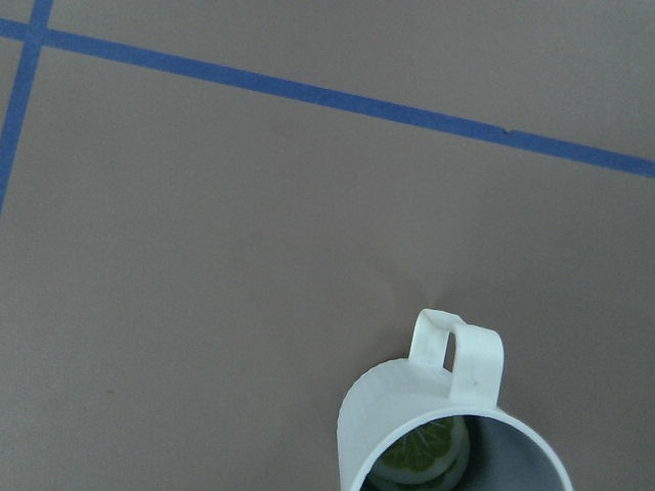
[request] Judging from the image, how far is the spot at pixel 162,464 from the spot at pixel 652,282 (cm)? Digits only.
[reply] 29.2
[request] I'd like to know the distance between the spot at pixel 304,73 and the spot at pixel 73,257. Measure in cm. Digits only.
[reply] 16.3
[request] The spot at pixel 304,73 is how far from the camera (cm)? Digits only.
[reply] 26.6
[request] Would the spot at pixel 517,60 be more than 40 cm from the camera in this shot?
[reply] no
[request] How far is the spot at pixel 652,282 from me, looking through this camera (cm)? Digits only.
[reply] 27.0
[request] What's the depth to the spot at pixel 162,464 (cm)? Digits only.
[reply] 25.8
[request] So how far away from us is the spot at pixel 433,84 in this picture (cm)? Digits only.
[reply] 26.9
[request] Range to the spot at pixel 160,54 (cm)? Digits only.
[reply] 26.4
